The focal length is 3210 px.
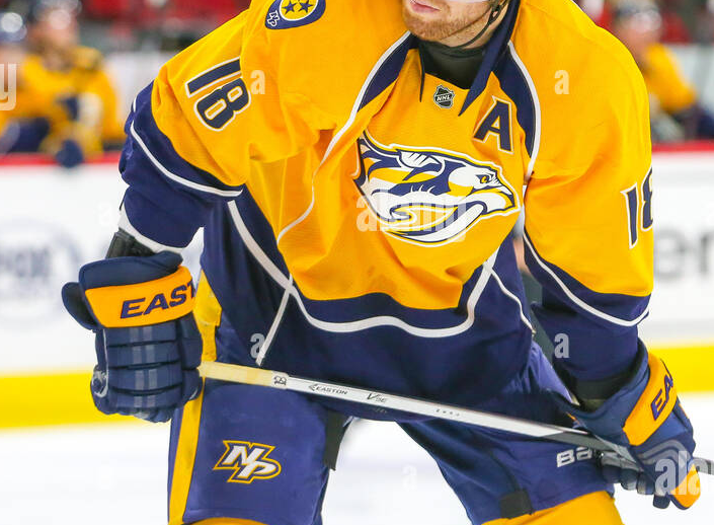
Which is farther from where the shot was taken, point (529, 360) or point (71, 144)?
point (71, 144)

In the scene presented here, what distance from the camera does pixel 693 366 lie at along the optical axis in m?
12.6

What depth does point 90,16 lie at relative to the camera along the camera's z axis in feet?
43.7

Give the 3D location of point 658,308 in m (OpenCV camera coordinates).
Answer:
(1.17, 0.18, 12.41)

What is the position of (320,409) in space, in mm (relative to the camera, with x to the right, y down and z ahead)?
(-56, 224, 4892)

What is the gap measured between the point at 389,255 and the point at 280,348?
266 mm

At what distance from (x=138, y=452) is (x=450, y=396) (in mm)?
5591

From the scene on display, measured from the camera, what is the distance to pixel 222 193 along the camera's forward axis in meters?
4.64

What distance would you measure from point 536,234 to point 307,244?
1.17ft

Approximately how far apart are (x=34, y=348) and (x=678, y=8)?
13.9 feet

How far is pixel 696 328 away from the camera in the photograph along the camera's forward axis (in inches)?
495

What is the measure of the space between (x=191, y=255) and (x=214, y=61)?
23.9 ft

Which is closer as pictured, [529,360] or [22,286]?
[529,360]

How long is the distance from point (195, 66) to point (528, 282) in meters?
4.50

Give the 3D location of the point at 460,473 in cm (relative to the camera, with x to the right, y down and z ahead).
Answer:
(16, 33, 499)

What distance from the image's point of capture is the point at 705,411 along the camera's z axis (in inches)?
468

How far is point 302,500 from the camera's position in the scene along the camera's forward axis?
4.65 meters

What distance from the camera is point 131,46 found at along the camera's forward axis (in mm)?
13033

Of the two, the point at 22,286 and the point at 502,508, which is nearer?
the point at 502,508

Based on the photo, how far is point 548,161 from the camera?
4508 millimetres

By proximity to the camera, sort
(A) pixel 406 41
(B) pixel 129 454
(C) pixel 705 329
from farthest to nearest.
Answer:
(C) pixel 705 329 → (B) pixel 129 454 → (A) pixel 406 41

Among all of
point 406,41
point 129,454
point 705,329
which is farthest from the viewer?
point 705,329

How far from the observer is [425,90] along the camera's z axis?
15.0 ft
